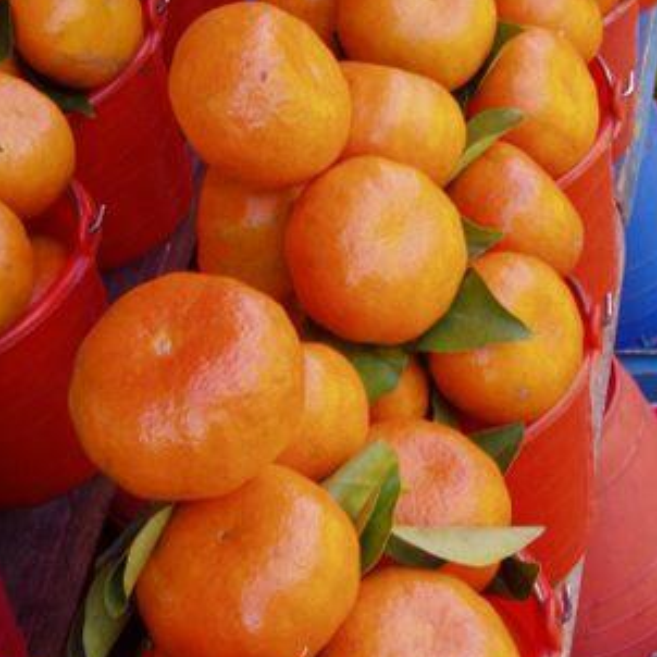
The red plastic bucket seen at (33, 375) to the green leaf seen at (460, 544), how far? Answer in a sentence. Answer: A straight line from the red plastic bucket seen at (33, 375) to the green leaf seen at (460, 544) would be 20.1cm long.
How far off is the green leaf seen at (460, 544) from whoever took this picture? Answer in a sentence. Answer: Measured from the camera, the green leaf seen at (460, 544) is 80.6cm away.
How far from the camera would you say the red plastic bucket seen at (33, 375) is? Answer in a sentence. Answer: From where the picture was taken, the red plastic bucket seen at (33, 375) is about 90.1cm away.
